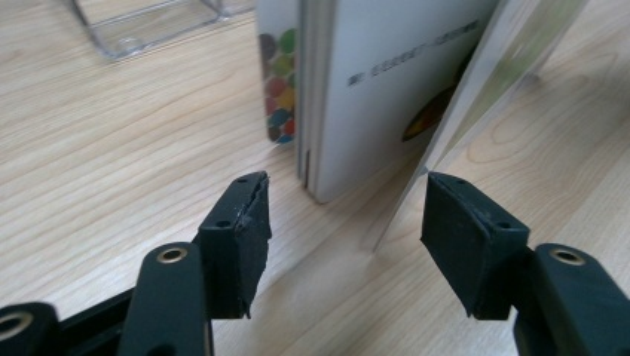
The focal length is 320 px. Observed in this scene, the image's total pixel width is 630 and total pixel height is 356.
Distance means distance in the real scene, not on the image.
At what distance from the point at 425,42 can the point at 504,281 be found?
0.076 meters

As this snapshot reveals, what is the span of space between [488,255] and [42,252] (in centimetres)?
15.0

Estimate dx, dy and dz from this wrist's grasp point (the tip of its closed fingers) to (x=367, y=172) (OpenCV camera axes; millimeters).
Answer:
(14, -10, 34)

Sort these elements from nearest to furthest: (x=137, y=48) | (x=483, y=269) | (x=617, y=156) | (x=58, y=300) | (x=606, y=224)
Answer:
(x=483, y=269) → (x=58, y=300) → (x=606, y=224) → (x=617, y=156) → (x=137, y=48)

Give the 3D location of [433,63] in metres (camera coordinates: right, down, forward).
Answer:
(0.043, -0.042, 0.117)

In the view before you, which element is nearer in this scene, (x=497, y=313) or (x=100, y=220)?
(x=497, y=313)

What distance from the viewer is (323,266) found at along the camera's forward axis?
0.404ft

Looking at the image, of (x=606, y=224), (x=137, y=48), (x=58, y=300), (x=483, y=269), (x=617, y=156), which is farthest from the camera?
(x=137, y=48)

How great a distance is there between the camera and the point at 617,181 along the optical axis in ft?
0.508

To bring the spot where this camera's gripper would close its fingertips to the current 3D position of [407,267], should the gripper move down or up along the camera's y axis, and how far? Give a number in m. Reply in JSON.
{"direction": "down", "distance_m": 0.027}

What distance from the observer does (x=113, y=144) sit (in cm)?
15.6

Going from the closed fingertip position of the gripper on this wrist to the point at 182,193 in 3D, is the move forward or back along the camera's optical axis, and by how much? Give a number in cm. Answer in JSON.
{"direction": "forward", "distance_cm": 2.7}

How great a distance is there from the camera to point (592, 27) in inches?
9.90

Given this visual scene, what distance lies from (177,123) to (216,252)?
0.387 ft

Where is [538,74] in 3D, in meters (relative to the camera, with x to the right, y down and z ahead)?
(0.145, -0.067, 0.208)

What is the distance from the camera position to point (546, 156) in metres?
0.163

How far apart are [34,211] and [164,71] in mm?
101

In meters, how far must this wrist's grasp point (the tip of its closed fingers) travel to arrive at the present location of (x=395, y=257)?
0.035

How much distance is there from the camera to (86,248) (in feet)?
0.404

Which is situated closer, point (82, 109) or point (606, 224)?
point (606, 224)

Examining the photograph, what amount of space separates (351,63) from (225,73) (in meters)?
0.126

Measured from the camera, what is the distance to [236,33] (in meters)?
0.221

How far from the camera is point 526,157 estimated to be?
6.39 inches

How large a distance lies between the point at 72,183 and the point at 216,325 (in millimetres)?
93

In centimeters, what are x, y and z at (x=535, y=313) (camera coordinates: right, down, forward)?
(4.2, 2.6, 6.1)

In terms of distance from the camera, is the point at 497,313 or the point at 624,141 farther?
the point at 624,141

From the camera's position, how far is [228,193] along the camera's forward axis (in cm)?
8.4
